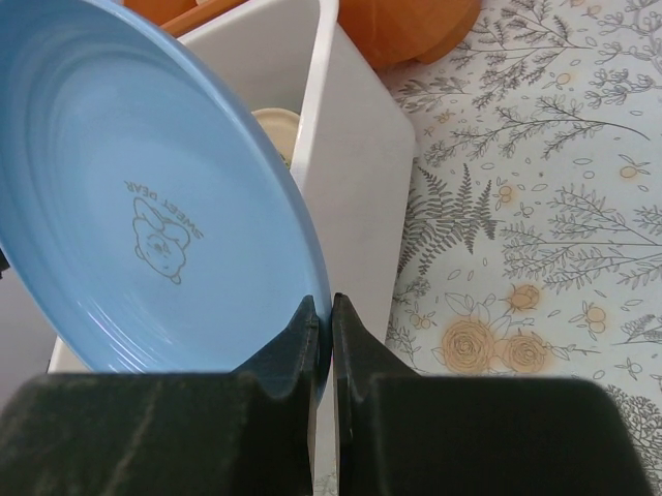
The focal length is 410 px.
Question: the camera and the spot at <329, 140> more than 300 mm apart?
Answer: No.

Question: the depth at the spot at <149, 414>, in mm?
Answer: It's about 32 mm away.

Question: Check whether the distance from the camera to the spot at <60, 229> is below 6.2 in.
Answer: No.

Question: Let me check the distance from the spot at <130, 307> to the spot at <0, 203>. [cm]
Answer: They're about 8.0 cm apart.

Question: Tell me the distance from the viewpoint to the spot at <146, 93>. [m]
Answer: Somewhere near 0.146 m.

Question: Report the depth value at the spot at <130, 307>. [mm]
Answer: 216 mm or so.

